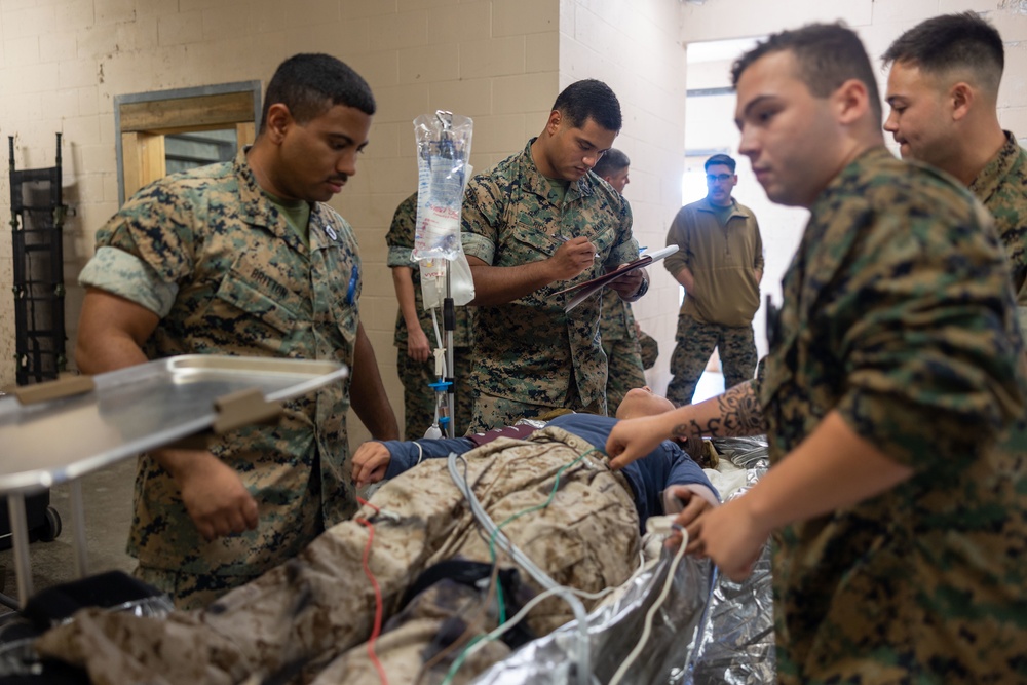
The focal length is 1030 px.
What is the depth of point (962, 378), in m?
1.154
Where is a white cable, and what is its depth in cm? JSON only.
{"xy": [540, 599], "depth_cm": 150.4}
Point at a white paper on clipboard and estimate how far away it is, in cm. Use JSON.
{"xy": [612, 276], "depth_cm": 228.0}
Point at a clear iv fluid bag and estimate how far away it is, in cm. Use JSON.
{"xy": [441, 183], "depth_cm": 224.0}
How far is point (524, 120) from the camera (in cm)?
328.0
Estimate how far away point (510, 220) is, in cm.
242.9
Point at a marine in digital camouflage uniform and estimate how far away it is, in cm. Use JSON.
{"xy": [253, 310], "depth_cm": 175.5}
